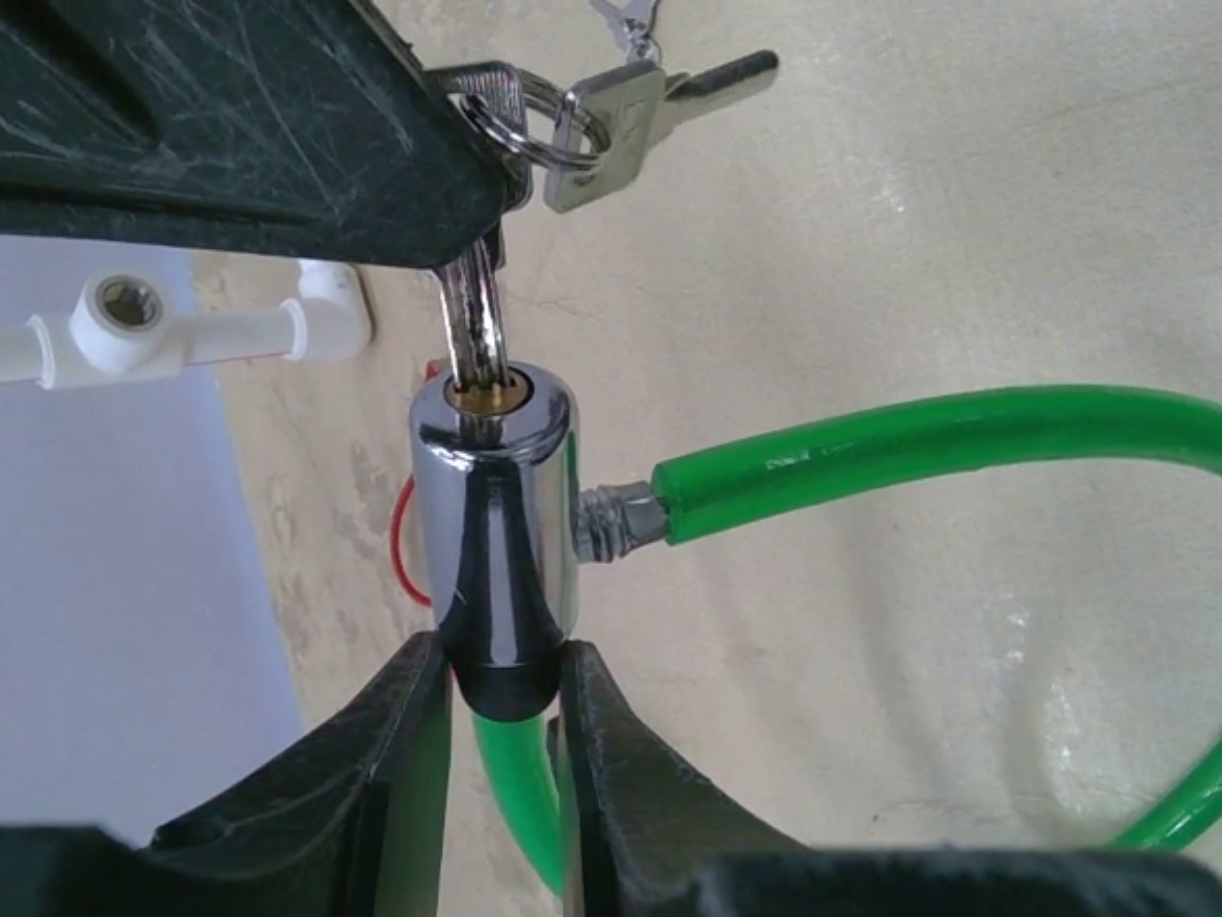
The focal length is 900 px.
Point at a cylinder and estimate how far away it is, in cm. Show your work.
Location: (493, 462)
Endpoints: (424, 545), (571, 541)
Size in the image = √((571 - 424)² + (545 - 541)²) = 147 px
Physical size ≈ 1.9 cm
Distance = focal length · physical size / size in the image = 900 · 1.9 / 147 = 11.6 cm
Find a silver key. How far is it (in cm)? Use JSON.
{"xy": [641, 102], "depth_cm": 11.2}
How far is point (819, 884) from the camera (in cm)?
3.3
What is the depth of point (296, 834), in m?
0.070
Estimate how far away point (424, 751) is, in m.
0.093
